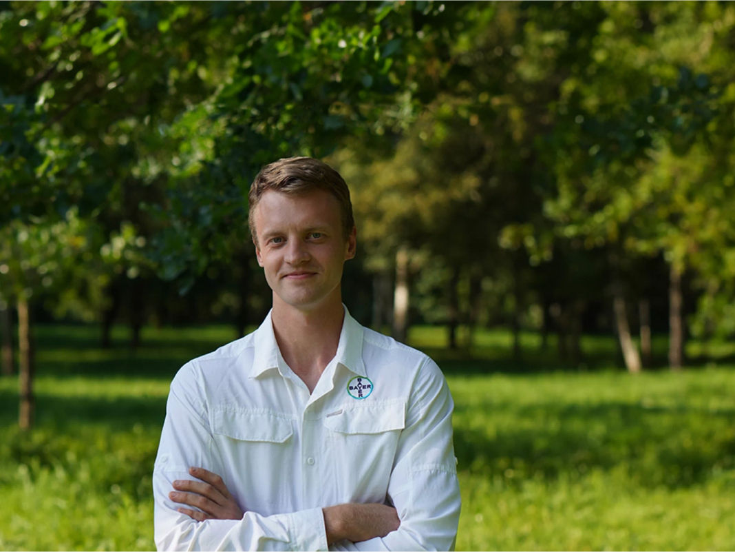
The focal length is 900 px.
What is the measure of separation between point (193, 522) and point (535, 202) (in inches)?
1111

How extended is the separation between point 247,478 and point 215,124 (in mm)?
2378

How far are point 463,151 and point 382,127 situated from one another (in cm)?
2268

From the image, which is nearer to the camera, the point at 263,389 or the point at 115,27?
the point at 263,389

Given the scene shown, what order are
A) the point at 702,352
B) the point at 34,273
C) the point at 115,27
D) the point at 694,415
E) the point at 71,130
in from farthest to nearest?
the point at 702,352
the point at 694,415
the point at 34,273
the point at 71,130
the point at 115,27

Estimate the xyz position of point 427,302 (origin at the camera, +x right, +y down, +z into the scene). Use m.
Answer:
(3.50, 1.56, 52.73)

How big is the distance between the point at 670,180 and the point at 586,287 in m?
20.9

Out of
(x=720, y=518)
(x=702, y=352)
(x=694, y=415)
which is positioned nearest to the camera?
(x=720, y=518)

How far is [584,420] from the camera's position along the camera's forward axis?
46.2 ft

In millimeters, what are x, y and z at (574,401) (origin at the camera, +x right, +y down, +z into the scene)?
(4066, 2460, 17916)

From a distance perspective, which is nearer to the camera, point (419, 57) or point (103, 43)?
point (103, 43)

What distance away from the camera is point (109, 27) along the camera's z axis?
4.28 metres

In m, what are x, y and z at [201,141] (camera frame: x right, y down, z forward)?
(-0.90, -0.73, 4.88)

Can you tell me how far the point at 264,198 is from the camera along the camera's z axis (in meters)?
2.72

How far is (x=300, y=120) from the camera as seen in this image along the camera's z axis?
444 cm

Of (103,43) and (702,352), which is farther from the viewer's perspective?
(702,352)

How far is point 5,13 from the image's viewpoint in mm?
5439

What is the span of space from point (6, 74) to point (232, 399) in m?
3.34

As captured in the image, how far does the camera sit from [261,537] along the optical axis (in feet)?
8.64

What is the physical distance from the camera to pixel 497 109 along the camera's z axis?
23.4 ft

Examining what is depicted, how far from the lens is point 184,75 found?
6593mm

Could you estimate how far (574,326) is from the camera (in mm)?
35197

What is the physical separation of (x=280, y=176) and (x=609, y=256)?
29984mm
